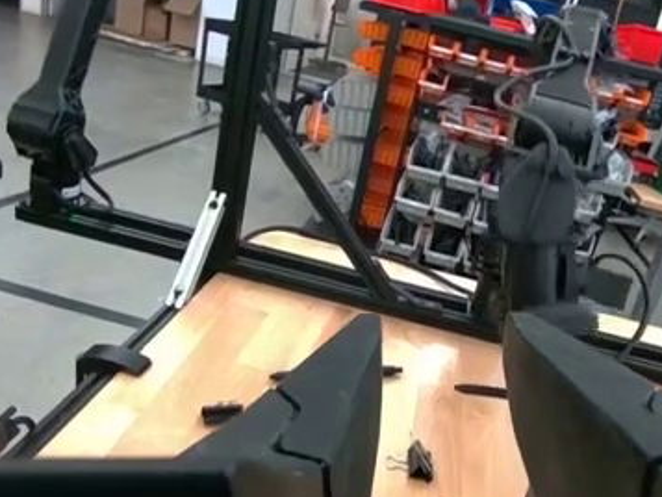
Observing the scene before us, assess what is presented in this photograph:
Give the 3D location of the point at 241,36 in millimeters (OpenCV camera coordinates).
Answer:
(-99, -240, 682)

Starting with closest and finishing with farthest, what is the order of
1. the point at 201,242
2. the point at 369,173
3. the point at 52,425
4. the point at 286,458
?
the point at 286,458 < the point at 52,425 < the point at 201,242 < the point at 369,173

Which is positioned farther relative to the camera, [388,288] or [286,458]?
[388,288]

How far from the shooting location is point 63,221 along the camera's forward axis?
0.821 m

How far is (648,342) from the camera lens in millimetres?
803

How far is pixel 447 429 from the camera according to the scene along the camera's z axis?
0.578m

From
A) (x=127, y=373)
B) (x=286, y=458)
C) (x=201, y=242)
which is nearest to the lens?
(x=286, y=458)

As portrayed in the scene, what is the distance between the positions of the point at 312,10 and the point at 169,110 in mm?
1449

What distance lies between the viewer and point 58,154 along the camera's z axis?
786 millimetres

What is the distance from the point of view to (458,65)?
2198mm

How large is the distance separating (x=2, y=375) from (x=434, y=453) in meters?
1.686

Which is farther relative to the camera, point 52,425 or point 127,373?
point 127,373

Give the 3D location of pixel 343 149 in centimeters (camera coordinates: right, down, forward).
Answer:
(6.9, -48.2, 290.6)

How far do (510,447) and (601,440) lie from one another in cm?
55.0

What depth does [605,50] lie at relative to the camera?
2.141 feet

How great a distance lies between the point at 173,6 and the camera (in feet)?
19.379

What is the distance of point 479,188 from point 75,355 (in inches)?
60.26

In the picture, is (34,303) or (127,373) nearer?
(127,373)

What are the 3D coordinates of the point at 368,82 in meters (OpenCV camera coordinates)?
(0.173, -0.755, 2.704)

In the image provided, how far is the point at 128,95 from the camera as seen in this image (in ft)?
17.072

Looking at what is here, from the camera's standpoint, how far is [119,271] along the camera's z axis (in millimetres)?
2569

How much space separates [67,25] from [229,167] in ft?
0.811

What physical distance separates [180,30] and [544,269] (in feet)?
20.153
